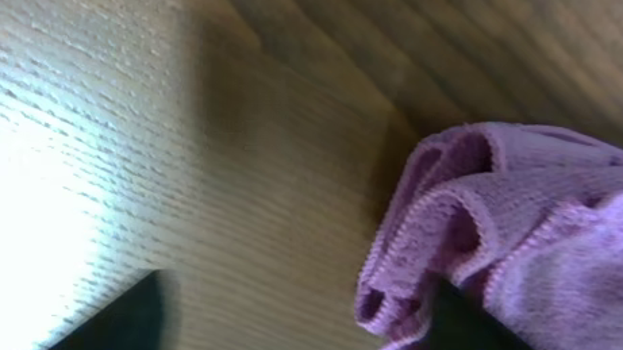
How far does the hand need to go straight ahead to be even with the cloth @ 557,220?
32 millimeters.
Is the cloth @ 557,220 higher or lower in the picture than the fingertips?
Higher.
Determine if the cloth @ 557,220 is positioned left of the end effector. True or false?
False.
